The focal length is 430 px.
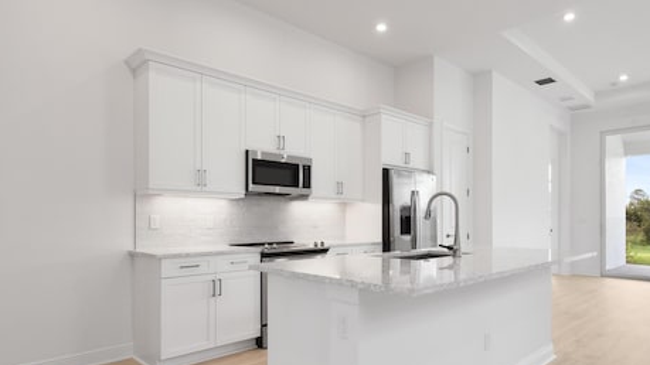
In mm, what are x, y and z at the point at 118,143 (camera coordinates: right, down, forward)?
(-1707, -314, 3816)

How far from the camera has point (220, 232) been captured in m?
4.35

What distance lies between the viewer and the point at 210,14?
4420 millimetres

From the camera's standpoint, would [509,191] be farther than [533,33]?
Yes

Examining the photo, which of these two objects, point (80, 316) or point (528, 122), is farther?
point (528, 122)

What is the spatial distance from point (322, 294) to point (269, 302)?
0.44 m

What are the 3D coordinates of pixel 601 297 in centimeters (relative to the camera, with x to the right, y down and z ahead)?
(403, 168, 574)

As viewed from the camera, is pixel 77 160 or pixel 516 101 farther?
pixel 516 101

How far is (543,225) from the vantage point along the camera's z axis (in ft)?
24.1

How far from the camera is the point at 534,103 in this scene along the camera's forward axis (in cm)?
729

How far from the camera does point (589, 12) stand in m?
4.78

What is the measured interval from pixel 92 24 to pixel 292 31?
2061 millimetres

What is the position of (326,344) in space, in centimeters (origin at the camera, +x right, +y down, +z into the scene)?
(1, 78, 202)

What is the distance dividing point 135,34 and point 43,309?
7.67 feet

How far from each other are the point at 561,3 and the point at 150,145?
4177 mm

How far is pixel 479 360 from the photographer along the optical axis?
2.52m

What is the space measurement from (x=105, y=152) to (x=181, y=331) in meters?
1.60

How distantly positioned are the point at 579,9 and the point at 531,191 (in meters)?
3.23

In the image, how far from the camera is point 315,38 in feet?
17.4

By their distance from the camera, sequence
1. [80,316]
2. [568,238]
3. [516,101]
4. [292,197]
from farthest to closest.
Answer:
[568,238] > [516,101] > [292,197] > [80,316]

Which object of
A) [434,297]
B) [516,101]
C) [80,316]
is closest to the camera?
[434,297]

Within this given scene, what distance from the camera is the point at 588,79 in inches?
278

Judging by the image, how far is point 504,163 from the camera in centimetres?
643
